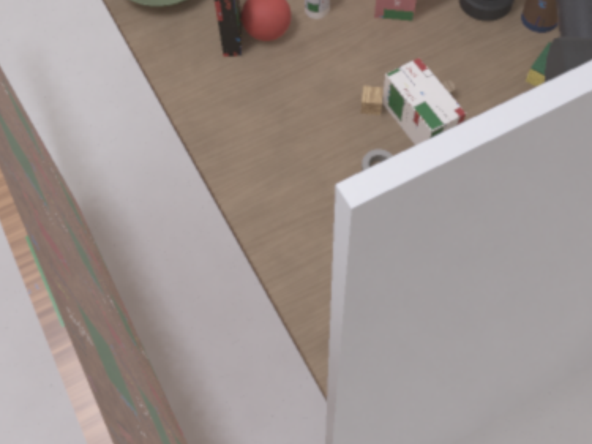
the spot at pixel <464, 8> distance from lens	133 centimeters.
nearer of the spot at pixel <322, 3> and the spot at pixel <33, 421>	The spot at pixel <322, 3>.
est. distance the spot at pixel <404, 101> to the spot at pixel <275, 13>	27 centimeters.
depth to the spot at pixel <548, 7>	126 centimeters.
